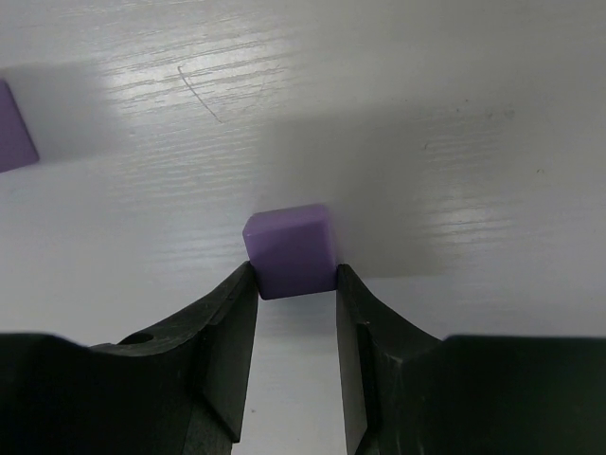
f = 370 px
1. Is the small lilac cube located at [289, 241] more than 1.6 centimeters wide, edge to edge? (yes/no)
yes
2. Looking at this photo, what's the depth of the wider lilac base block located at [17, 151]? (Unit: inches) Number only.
5.2
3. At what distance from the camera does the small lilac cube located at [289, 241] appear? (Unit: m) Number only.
0.129
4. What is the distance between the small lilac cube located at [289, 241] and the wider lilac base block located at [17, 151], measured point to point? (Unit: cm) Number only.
10.3
